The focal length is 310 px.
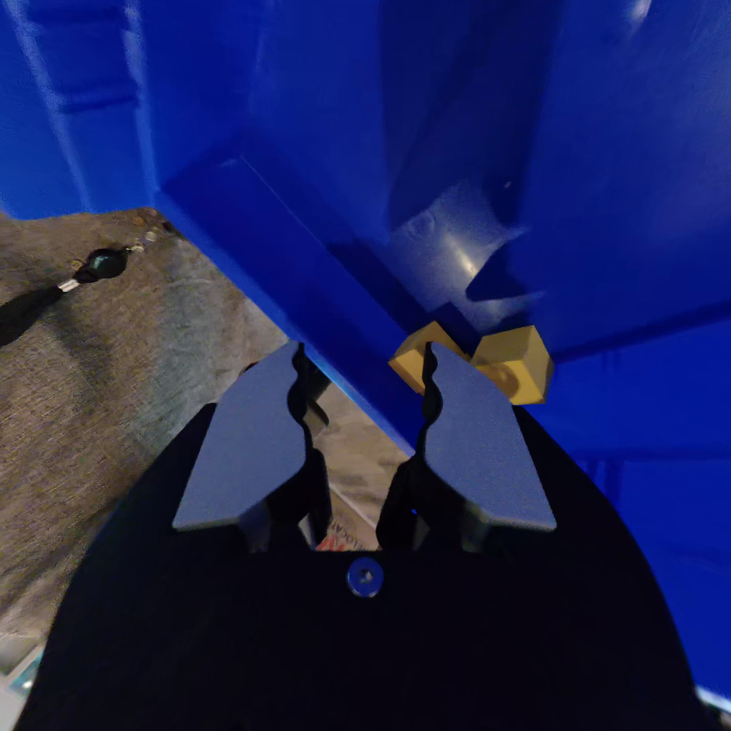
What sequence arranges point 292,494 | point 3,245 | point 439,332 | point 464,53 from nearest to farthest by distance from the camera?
point 292,494 < point 464,53 < point 439,332 < point 3,245

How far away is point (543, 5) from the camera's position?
0.078 meters

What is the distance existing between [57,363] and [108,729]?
1.244ft

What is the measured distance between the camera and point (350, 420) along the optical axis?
209.4cm

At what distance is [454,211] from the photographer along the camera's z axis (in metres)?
0.123

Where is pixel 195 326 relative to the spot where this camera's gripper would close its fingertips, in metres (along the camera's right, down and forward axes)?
(-0.211, -0.040, 0.236)

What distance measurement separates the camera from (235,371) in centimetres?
44.9

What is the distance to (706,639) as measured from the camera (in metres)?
0.070

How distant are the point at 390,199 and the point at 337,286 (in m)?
0.053

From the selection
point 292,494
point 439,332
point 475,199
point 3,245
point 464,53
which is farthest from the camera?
point 3,245

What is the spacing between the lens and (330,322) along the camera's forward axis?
0.537 ft

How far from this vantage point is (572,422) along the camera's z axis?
122mm

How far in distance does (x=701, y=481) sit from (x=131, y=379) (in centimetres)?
43.2

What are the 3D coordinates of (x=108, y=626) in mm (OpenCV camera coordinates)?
(-39, 40, 47)

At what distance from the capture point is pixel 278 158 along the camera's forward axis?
0.152 meters

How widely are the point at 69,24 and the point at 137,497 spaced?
118mm

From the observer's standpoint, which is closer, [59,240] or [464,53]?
[464,53]

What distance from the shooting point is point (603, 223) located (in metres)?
0.100

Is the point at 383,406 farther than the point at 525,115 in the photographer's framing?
Yes

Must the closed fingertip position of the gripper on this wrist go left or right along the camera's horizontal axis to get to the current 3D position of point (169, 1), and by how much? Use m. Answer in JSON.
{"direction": "left", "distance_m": 0.056}

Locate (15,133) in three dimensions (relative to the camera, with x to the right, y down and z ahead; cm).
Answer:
(-10.1, -6.7, 8.9)

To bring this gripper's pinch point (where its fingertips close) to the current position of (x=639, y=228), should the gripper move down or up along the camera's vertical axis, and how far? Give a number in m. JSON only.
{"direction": "up", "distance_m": 0.035}

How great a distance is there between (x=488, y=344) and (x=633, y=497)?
0.075m

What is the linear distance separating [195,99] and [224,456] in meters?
0.135

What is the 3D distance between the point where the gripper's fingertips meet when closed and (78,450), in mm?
346

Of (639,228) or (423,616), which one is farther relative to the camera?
(639,228)

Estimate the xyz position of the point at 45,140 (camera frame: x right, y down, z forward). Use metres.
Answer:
(-0.099, -0.069, 0.095)
